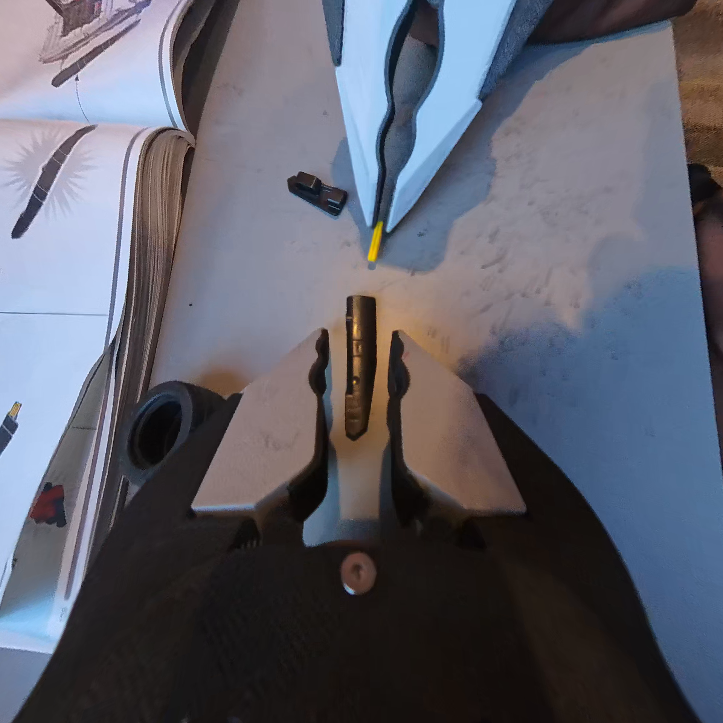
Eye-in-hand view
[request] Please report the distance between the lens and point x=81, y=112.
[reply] I'd say 6.9 in.
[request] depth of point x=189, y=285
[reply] 6.7 in.
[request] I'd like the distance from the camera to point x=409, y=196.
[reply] Looks like 5.9 in.
